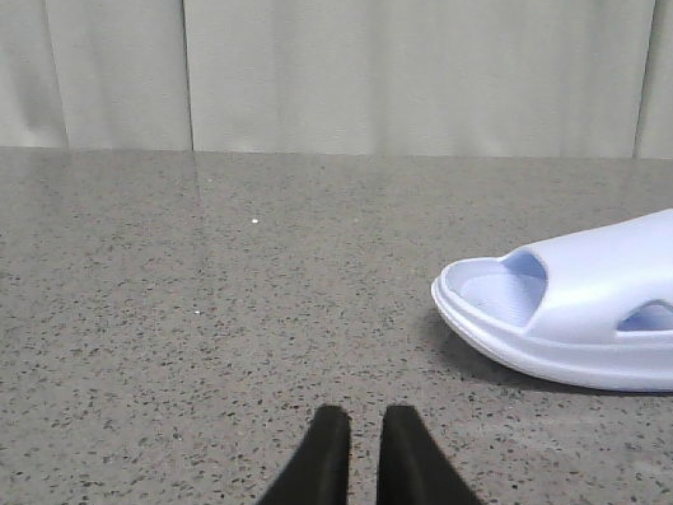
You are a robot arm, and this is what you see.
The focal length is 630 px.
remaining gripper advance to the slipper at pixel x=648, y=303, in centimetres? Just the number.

14

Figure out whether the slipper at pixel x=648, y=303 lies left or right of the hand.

right

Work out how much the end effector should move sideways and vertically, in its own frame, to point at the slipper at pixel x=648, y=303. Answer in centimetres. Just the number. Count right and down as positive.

[12, 3]

